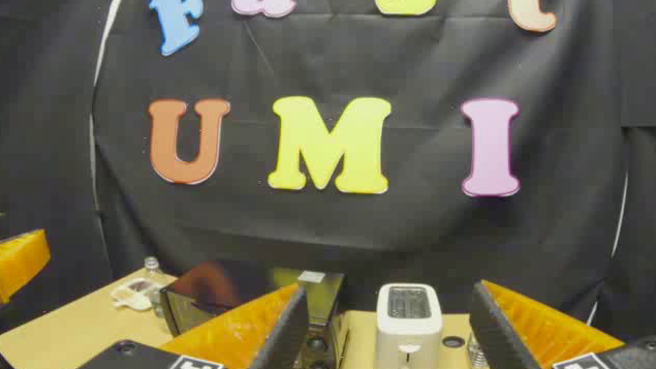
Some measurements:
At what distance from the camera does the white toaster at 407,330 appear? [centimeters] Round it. 53 centimeters, roughly.
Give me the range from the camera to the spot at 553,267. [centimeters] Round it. It's about 81 centimeters away.
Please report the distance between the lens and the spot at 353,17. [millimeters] The spot at 353,17 sits about 879 millimeters away.
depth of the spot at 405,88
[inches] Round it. Approximately 35 inches.
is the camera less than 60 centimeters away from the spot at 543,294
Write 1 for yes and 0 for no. 0
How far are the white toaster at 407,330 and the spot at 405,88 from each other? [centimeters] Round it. It's about 71 centimeters.
